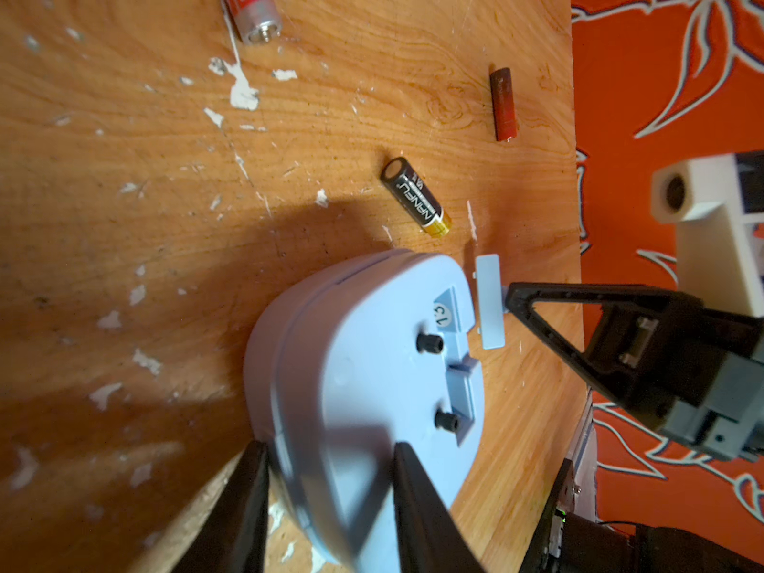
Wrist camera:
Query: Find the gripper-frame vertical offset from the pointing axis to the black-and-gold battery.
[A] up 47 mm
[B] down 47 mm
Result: A
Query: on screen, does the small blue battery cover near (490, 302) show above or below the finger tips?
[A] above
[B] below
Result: A
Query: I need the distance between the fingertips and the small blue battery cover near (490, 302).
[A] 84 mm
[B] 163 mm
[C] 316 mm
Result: B
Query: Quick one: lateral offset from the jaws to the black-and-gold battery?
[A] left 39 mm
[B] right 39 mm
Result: B
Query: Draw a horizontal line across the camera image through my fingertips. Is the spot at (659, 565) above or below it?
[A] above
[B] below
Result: B
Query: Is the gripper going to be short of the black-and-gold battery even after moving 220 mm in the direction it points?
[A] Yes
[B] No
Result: B
